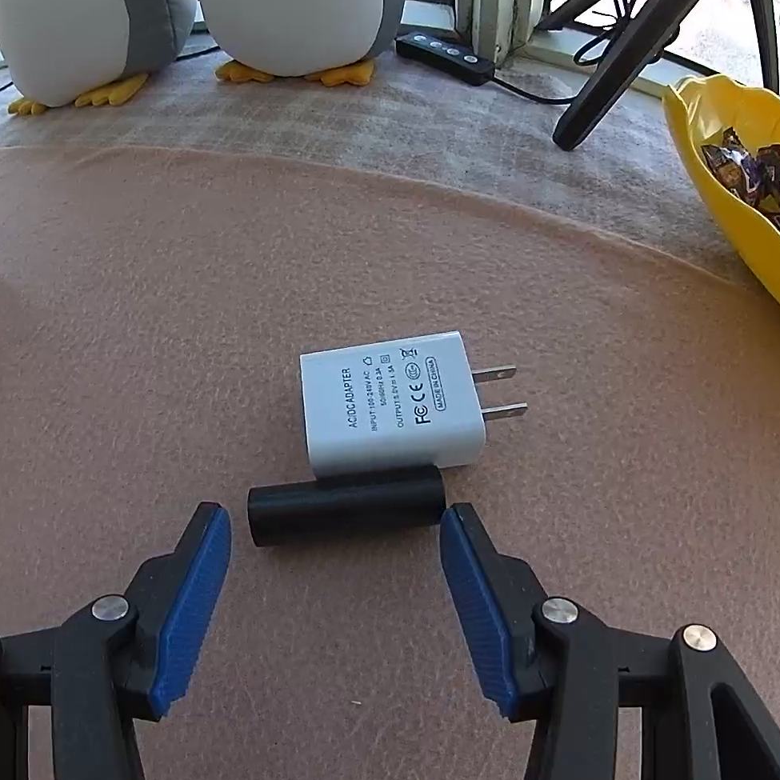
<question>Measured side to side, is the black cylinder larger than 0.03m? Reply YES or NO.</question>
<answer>NO.</answer>
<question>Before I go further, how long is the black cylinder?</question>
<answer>About 0.052m.</answer>
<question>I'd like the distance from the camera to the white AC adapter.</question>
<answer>About 0.127m.</answer>
